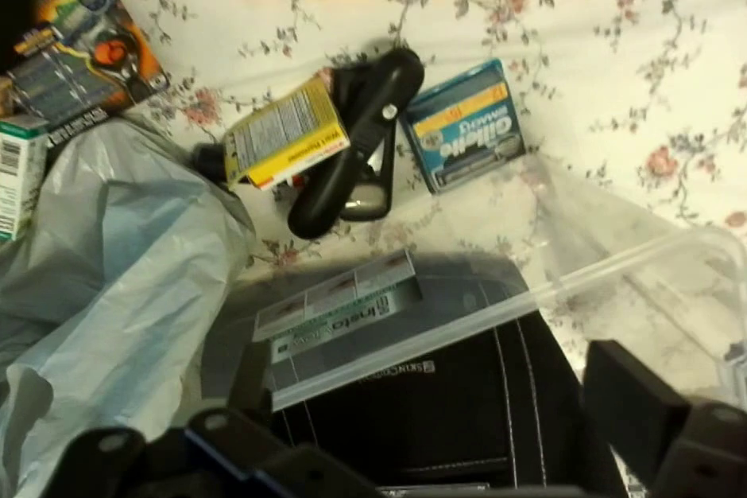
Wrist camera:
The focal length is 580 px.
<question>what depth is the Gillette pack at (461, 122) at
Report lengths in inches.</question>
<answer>Approximately 20.0 inches</answer>
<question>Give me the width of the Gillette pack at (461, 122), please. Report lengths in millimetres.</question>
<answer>Approximately 93 millimetres</answer>
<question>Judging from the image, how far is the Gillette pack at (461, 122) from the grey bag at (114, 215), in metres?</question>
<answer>Approximately 0.307 metres</answer>
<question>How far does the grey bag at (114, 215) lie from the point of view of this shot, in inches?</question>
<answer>Approximately 19.2 inches</answer>
